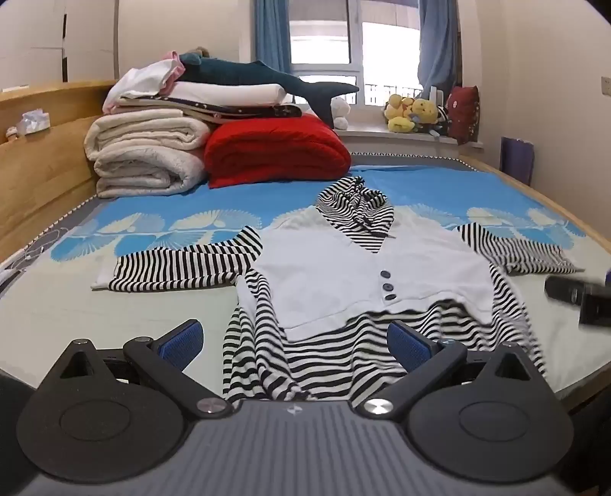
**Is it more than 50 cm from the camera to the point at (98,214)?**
yes

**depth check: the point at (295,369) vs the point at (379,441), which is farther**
the point at (295,369)

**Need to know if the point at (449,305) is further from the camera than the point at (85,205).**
no

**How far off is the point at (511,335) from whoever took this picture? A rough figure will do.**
31 cm

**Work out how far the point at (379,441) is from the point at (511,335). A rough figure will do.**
40 cm

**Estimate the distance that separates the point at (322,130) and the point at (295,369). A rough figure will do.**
98 cm

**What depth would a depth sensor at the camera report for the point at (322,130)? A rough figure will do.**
107 cm

